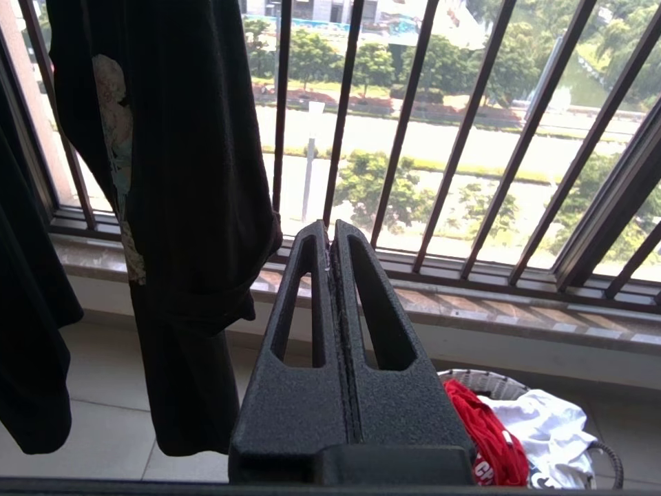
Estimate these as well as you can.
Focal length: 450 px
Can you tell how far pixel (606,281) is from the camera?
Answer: 50.6 in
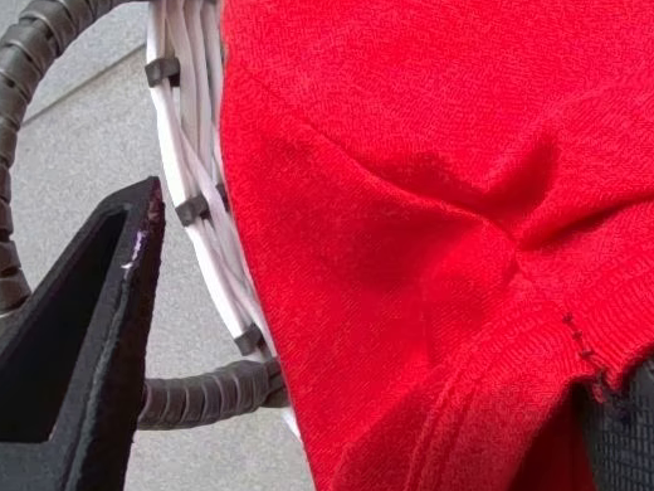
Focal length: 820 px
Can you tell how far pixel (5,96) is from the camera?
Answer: 6.6 in
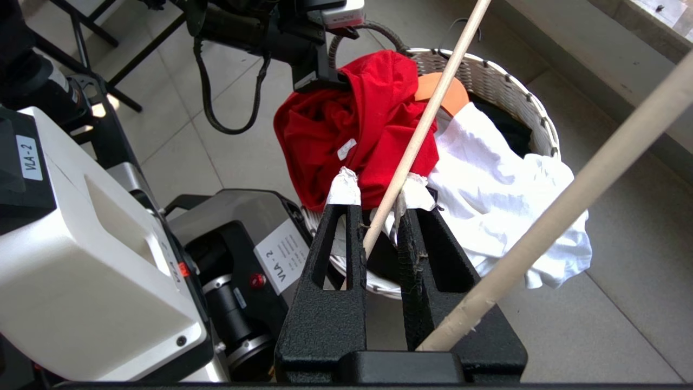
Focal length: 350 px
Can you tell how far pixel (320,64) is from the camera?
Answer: 15.7 in
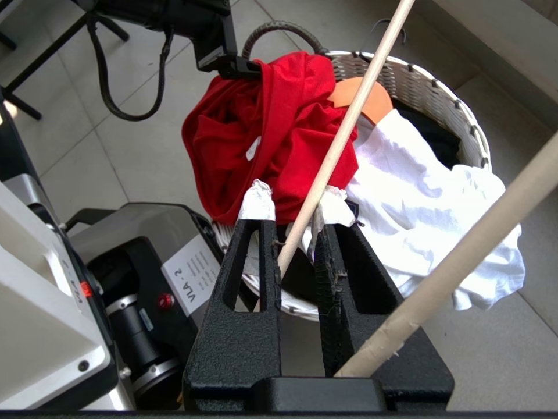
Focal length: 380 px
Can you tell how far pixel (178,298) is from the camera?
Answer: 25.6 in
